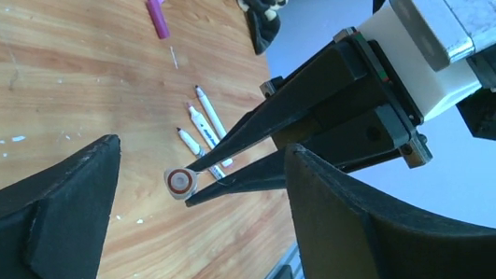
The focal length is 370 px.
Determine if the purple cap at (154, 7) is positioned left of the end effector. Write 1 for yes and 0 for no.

1

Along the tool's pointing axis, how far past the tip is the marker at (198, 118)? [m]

0.170m

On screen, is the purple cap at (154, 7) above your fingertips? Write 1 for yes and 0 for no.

1

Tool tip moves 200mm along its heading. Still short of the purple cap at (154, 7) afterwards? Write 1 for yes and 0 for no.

1

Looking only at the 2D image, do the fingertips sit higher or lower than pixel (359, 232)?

higher

